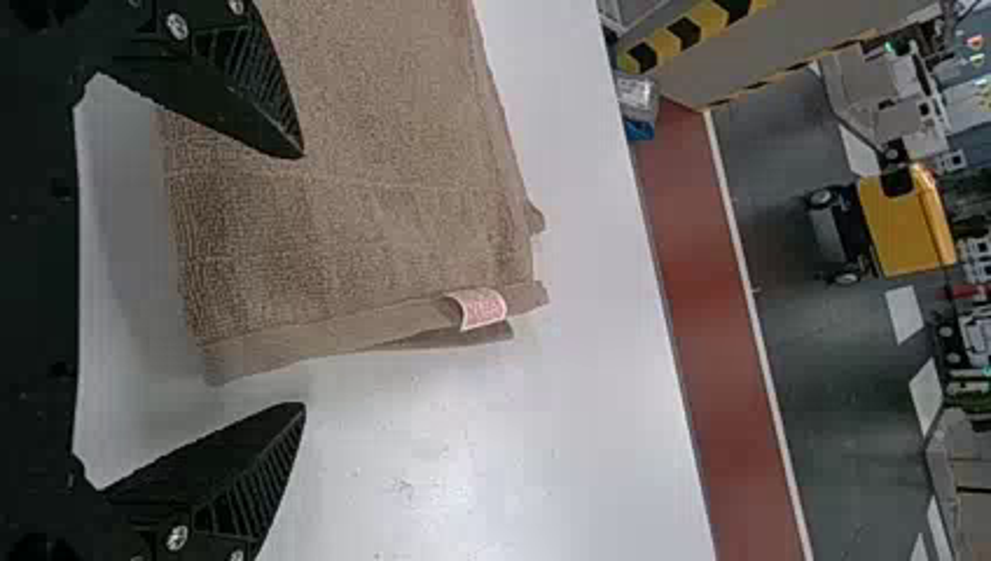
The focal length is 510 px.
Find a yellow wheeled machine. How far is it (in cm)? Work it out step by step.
Pixel: (879, 216)
Edge pixels: (868, 178), (893, 273)
Apparent span = √((893 - 868)² + (273 - 178)²) = 98 px
Actual span ≈ 68.2 cm
Depth = focal length · actual span / apparent span = 510 · 68.2 / 98 = 354.9 cm
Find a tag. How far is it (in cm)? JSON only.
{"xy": [480, 300], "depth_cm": 25.1}
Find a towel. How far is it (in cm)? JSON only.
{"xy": [333, 241], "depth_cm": 21.3}
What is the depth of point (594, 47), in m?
0.421
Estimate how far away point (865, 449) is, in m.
3.508
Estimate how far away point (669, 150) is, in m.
2.380
